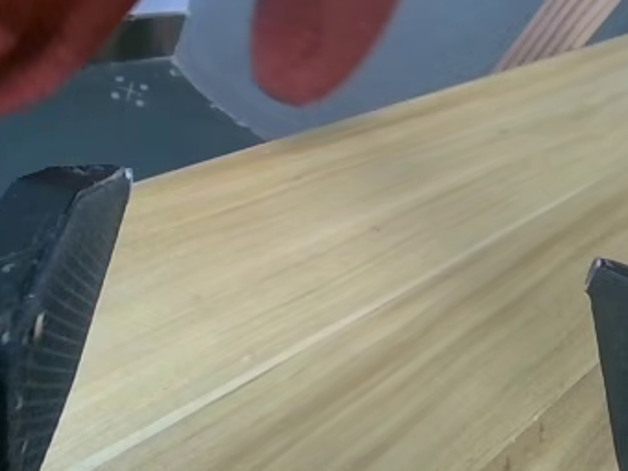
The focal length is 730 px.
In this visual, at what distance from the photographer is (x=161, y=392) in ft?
0.922

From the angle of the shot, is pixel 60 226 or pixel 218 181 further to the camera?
pixel 218 181

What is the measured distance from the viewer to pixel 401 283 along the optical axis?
1.133 ft

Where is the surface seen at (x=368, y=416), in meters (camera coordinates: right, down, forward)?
(0.022, 0.072, 0.297)

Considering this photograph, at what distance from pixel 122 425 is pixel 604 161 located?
0.325 metres

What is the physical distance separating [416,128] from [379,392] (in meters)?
0.177

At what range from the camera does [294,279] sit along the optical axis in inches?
13.04

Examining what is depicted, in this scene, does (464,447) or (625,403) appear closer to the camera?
(625,403)

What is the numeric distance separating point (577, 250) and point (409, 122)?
11.8 cm

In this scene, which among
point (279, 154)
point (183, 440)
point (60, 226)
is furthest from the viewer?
point (279, 154)

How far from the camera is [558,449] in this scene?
0.308 metres

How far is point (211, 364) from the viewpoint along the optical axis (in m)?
0.294

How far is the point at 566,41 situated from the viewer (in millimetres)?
642

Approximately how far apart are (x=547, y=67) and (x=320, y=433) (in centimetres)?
33.0

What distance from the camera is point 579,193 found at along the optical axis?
0.421m

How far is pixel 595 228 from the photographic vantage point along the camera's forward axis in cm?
40.3

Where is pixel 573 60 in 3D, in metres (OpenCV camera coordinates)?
(0.187, -0.126, 0.518)

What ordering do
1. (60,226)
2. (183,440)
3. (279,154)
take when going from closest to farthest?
(60,226)
(183,440)
(279,154)

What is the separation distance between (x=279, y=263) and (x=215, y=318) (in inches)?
1.72

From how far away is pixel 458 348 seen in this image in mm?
329

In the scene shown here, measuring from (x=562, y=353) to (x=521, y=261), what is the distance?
0.176ft

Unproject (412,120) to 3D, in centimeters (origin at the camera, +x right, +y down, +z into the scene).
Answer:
(5.8, -6.7, 42.7)

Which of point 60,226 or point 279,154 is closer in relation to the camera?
point 60,226
